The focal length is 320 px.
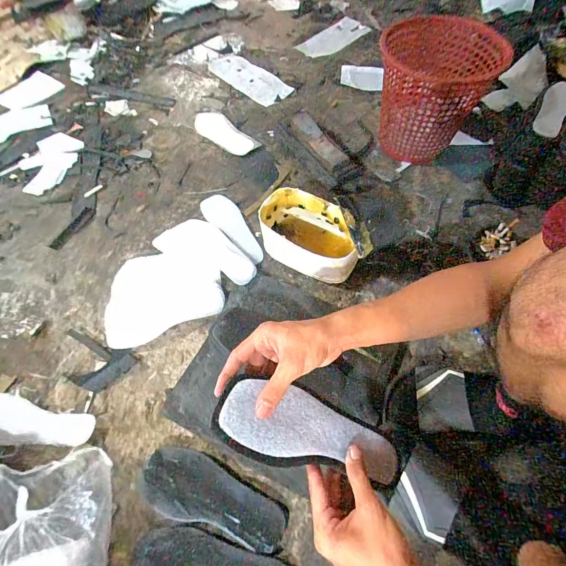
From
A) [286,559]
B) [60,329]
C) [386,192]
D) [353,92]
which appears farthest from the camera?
[353,92]

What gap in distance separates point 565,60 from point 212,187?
105.6 centimetres

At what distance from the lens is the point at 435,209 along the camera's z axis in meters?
0.710

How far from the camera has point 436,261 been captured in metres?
0.647

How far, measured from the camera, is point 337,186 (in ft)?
2.401

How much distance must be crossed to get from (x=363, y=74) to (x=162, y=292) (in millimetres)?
853

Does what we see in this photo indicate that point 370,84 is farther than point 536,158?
Yes

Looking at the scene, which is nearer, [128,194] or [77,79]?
[128,194]

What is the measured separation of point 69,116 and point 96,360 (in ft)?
2.412

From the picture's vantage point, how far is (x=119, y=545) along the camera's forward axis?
0.480 meters

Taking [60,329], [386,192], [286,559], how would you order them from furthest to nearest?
[386,192] > [60,329] > [286,559]

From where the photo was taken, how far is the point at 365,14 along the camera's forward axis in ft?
3.738

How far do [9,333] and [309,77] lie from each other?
39.06 inches

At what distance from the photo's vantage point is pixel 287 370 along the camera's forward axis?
33.8 cm

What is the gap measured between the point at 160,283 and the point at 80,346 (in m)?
0.180

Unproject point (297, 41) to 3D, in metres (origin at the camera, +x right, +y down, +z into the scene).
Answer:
(0.051, -0.821, 1.021)

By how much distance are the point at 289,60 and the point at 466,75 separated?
556mm

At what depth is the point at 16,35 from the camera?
111.8cm

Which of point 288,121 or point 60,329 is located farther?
point 288,121

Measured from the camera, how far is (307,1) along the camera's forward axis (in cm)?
107.4

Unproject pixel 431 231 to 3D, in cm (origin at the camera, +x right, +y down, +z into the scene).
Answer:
(33.4, -11.7, 68.2)

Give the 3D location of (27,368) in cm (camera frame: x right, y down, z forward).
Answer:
(-45.4, 15.0, 60.6)

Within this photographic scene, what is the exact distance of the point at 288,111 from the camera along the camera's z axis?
836 mm
